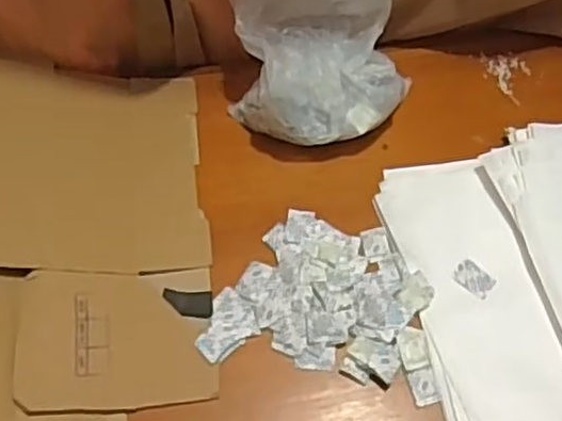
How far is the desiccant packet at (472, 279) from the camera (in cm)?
77.0
